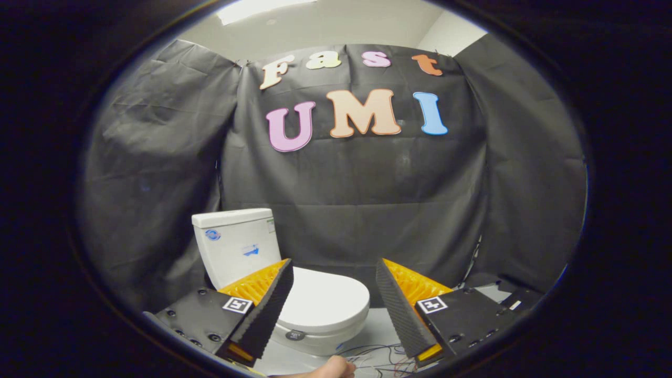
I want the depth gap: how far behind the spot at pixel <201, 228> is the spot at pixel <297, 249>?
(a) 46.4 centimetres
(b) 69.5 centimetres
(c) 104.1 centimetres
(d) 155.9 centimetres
a
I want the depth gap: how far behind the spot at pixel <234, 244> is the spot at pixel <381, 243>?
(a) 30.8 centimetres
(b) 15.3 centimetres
a
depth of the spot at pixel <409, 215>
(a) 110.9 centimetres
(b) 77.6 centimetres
b
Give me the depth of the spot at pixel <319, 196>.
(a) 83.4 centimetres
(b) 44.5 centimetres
a
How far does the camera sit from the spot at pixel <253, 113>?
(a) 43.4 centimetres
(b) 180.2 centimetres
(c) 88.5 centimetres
c
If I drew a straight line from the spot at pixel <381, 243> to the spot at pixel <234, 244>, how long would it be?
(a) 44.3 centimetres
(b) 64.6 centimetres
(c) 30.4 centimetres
b
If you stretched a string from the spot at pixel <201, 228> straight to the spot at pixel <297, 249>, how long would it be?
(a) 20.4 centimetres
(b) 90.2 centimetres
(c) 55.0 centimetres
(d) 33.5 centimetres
c
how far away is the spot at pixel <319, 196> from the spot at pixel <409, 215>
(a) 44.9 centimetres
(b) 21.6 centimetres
a
